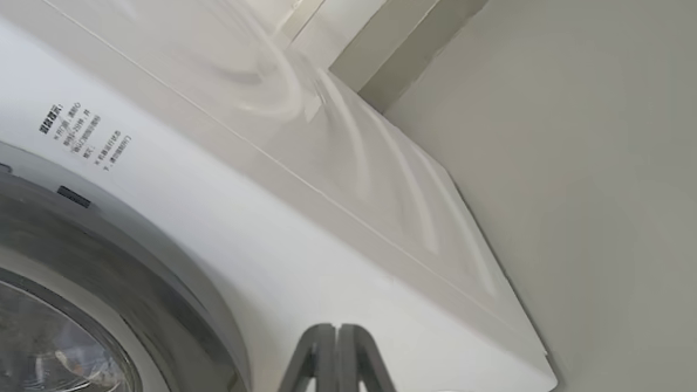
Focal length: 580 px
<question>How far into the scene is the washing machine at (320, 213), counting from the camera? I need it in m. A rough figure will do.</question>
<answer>roughly 0.40m</answer>
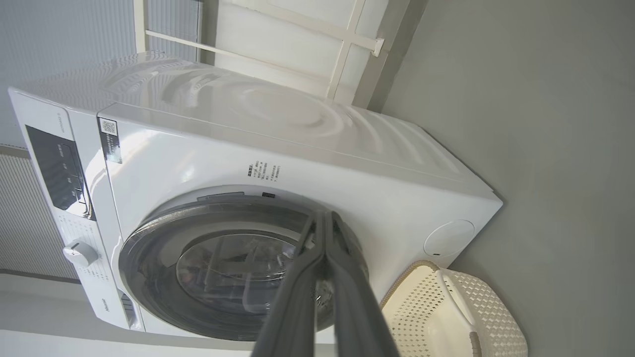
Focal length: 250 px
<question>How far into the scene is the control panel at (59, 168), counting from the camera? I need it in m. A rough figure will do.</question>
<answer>roughly 0.33m</answer>
